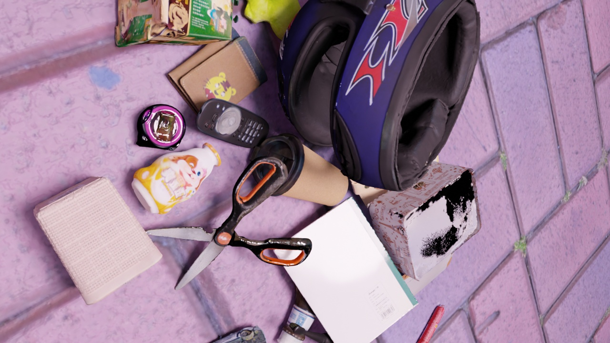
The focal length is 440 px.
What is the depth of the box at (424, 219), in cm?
76.5
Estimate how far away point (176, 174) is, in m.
0.52
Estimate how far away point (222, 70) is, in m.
0.58
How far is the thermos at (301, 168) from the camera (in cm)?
64.9
